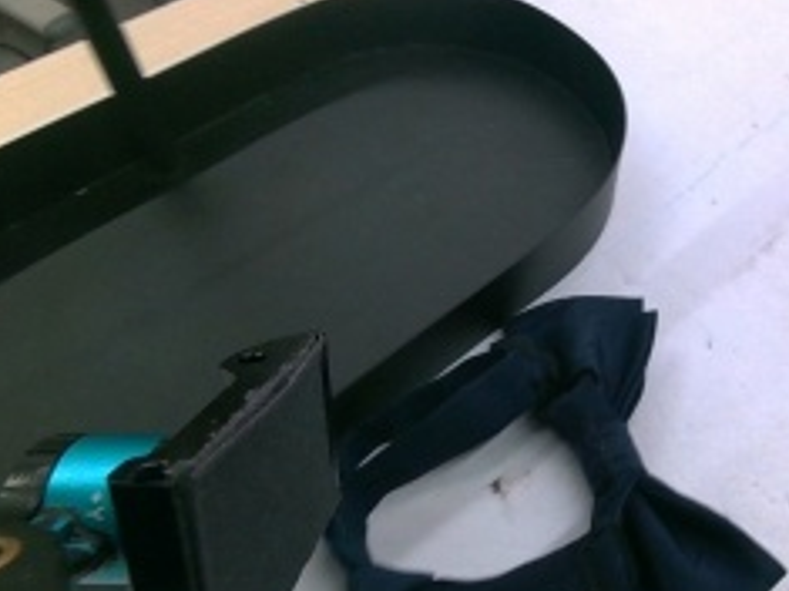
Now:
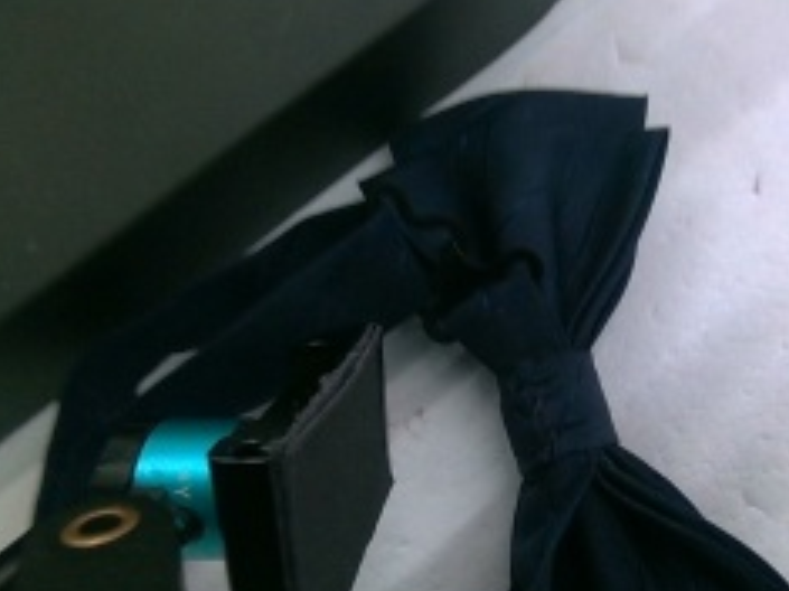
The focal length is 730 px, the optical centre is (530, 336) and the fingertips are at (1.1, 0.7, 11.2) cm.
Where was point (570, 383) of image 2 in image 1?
[619, 437]
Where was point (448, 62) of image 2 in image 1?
[530, 287]
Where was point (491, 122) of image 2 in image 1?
[561, 312]
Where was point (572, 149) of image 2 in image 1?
[605, 323]
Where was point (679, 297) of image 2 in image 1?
[672, 403]
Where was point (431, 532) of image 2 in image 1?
[539, 540]
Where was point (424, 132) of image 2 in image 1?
[521, 320]
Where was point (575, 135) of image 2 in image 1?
[606, 317]
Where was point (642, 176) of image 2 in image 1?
[645, 335]
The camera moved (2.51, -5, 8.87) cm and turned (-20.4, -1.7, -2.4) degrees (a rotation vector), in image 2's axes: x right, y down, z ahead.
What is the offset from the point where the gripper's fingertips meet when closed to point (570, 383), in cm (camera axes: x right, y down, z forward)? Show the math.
In image 1: (619, 437)
Lens distortion: small
Without the rotation = (619, 437) rotated by (20.4, 1.7, 2.4) degrees = (644, 178)
Disparity in y = 178 − 383 = -205 px
Pixels from centre = 178 − 336 = -158 px
Depth = (focal length × move down − pixels from centre × move ahead) ÷ disparity = (730 × (-5) − (-158) × 8.87) ÷ (-205) = (-3650 − (-1401.46)) ÷ (-205) = -2248.54 ÷ (-205) = 11.0 cm
Right of the camera = (x − centre x) × depth ÷ focal length = (570 − 530) × 11.0 ÷ 730 = 0.6 cm
Down from the camera = (y − centre y) × depth ÷ focal length = (383 − 336) × 11.0 ÷ 730 = 0.7 cm
Offset = (right, down, depth) − fingertips = (0.6, 0.7, 11.0) − (1.1, 0.7, 11.2) = (-0.5, 0.0, -0.2) cm
Would the fingertips close on that exact spot? yes
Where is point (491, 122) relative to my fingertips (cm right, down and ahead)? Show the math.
In image 1: (561, 312)
Lens distortion: small
Without the rotation = (561, 312) rotated by (20.4, 1.7, 2.4) degrees = (593, 39)
Disparity in x = 593 − 491 = 102 px
Pixels from centre = 593 − 530 = 63 px
Depth = (focal length × move right − pixels from centre × move ahead) ÷ disparity = (730 × 2.51 − 63 × 8.87) ÷ 102 = (1832.3 − 558.81) ÷ 102 = 1273.49 ÷ 102 = 12.5 cm
Right of the camera = (x − centre x) × depth ÷ focal length = (491 − 530) × 12.5 ÷ 730 = -0.7 cm
Down from the camera = (y − centre y) × depth ÷ focal length = (122 − 336) × 12.5 ÷ 730 = -3.7 cm
Offset = (right, down, depth) − fingertips = (-0.7, -3.7, 12.5) − (1.1, 0.7, 11.2) = (-1.8, -4.4, 1.3) cm
Would the fingertips close on that exact spot? no
